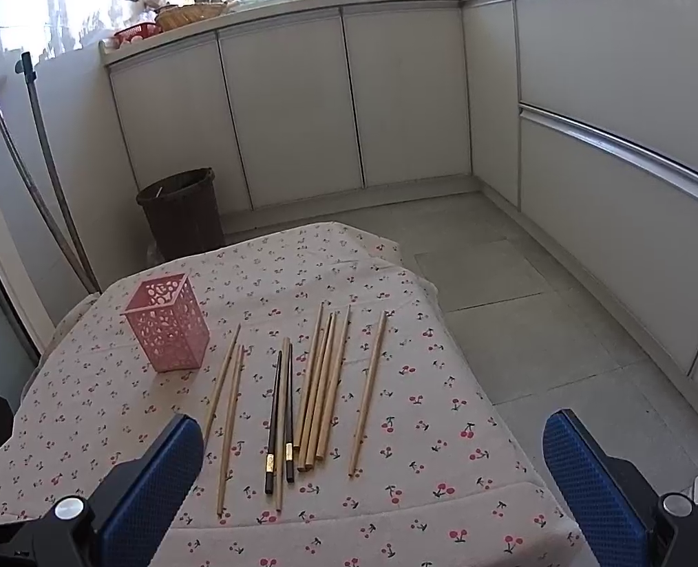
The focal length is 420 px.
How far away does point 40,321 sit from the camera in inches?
24.30

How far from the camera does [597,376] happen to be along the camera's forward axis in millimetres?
702

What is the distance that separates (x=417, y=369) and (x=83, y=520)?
41.1 cm

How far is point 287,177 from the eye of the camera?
1.445m

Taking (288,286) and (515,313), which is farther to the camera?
(515,313)

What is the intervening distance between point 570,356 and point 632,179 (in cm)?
37.2

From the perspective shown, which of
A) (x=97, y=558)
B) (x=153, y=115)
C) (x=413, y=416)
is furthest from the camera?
(x=153, y=115)

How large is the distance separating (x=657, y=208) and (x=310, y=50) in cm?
111.3

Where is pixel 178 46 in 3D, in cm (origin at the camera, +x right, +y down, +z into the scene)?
(-56.8, -78.0, 115.6)

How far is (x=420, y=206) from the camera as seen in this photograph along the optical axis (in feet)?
4.987

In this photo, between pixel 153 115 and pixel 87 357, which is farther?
pixel 153 115

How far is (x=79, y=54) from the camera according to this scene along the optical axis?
38.05 inches

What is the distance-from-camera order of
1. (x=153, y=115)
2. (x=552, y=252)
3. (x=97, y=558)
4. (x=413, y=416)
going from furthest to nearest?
(x=153, y=115) > (x=552, y=252) > (x=413, y=416) > (x=97, y=558)

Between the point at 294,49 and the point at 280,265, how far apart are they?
90.2 cm

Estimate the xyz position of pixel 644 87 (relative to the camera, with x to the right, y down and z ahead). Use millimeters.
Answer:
(486, -338, 525)

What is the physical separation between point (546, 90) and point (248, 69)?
909mm

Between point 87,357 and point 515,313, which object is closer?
point 87,357

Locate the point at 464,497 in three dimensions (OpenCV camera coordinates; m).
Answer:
(0.093, 0.176, 0.308)

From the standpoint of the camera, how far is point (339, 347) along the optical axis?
0.504 metres

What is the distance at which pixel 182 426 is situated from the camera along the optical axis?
0.326 feet

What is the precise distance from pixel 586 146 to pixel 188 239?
3.588ft

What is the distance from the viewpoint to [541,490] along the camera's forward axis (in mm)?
299

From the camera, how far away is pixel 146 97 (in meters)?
1.225
